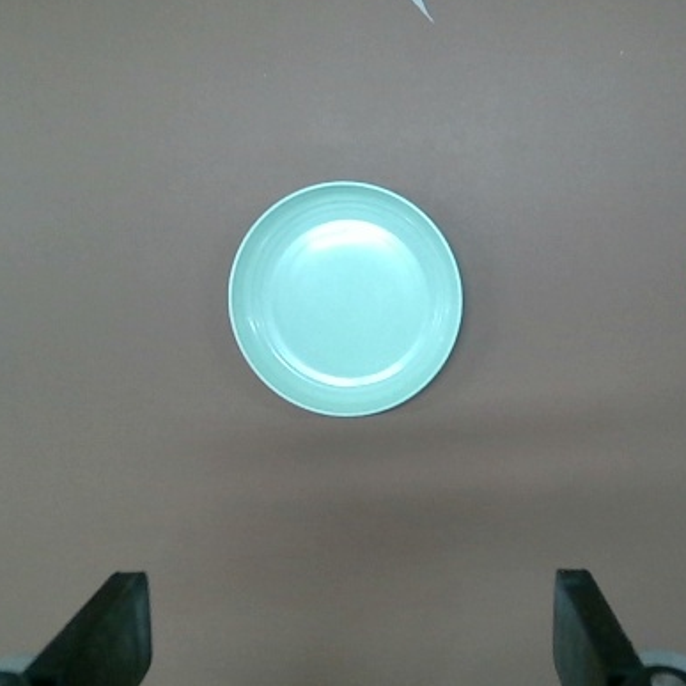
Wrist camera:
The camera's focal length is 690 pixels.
depth of the green plate located at (x=343, y=300): 59.7 centimetres
side offset the green plate located at (x=343, y=300): left: 3.8 centimetres
EE vertical move in image to aim at the green plate located at (x=343, y=300): up
